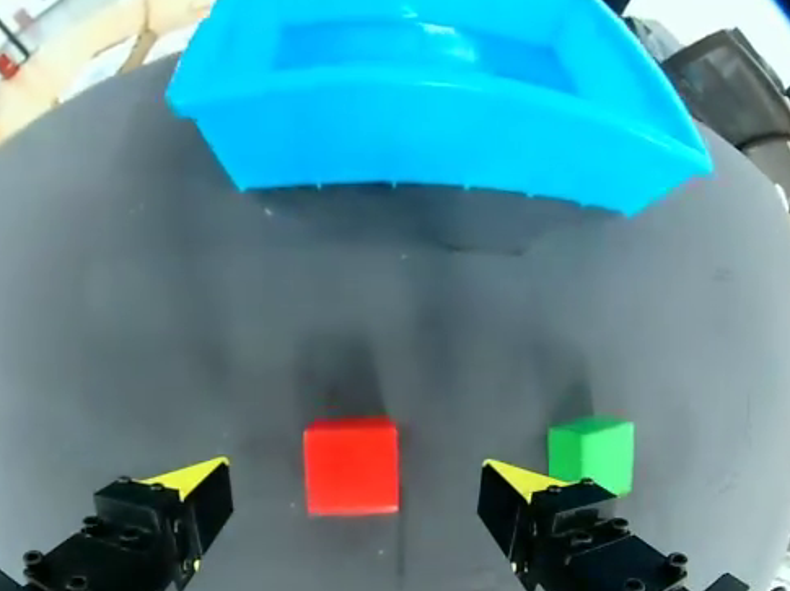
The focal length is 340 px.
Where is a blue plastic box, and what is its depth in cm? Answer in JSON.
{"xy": [390, 87], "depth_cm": 8.1}
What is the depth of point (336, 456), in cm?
10.3
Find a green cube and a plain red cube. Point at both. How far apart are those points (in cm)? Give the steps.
Green cube: pixel (592, 448), depth ≈ 10.3 cm
Plain red cube: pixel (349, 451), depth ≈ 10.3 cm
Difference across the image ≈ 9.2 cm
Depth difference = 10.3 − 10.3 = 0.0 cm
Distance = √(difference across the image² + depth difference²) = √(9.2² + 0.0²) = 9.2 cm
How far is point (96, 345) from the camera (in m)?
0.137
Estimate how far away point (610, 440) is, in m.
0.103
